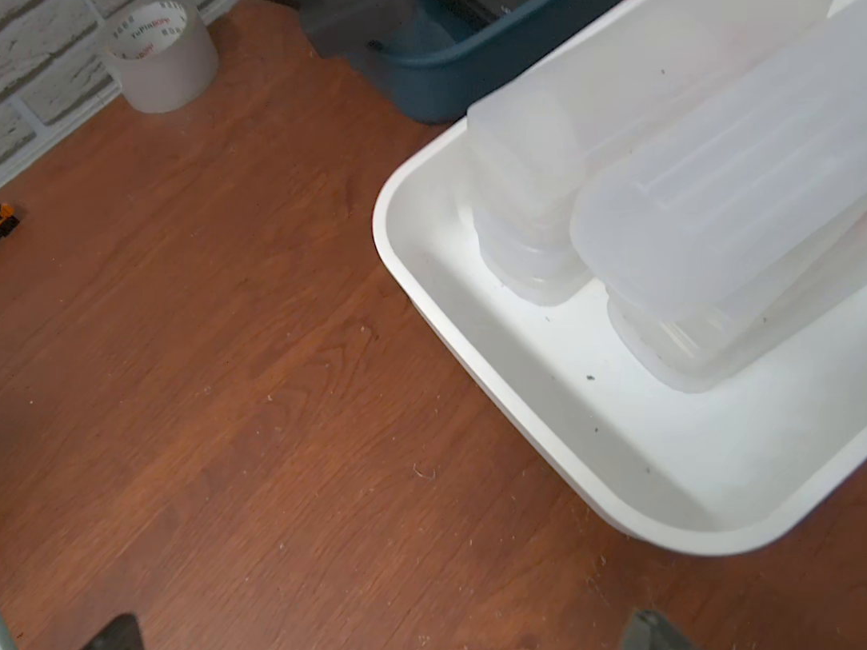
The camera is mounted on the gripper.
> Suppose a sheet of paper hides the photo's right half. Would most of the tape roll be hidden?
no
> Would the left arm have the shorter reach to the tape roll, if arms stood at the photo's left and right edges?
yes
> Moving the frosted white pencil cases near 785,140 away from the photo's centre by pulling: which side is the puller on, right or left?
right
